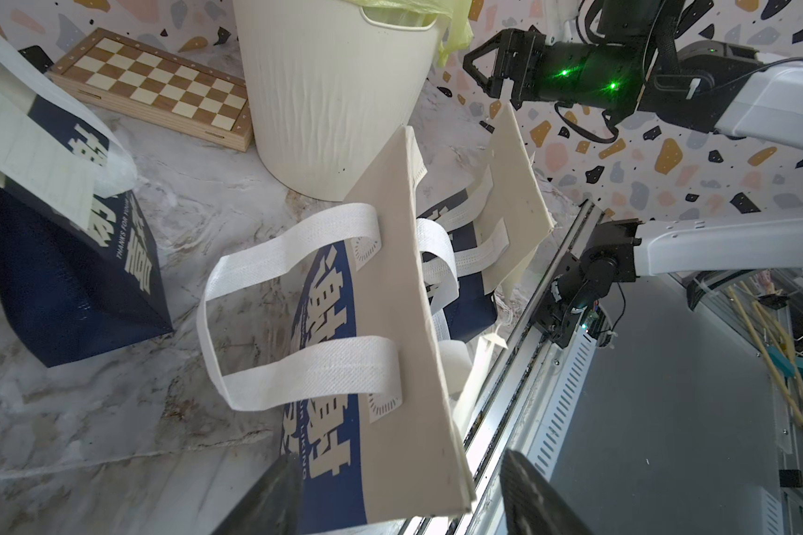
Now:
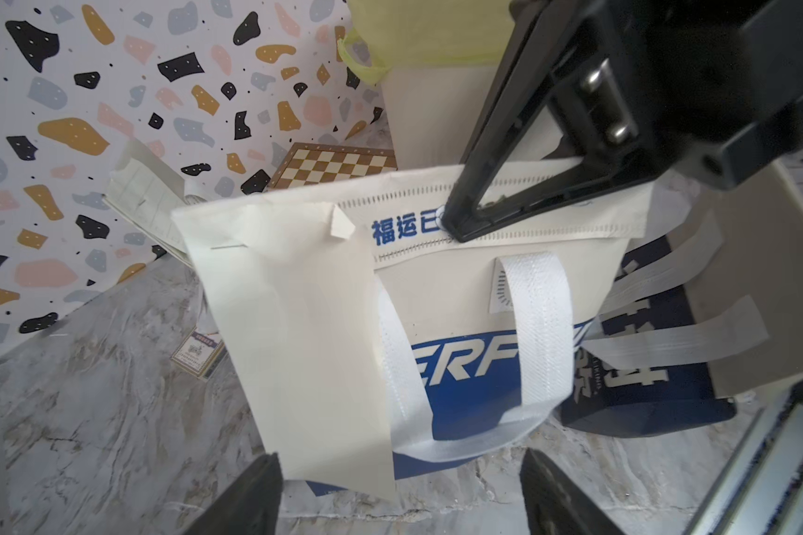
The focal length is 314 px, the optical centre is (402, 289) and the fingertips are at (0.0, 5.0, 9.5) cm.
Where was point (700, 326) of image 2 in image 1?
[480, 249]
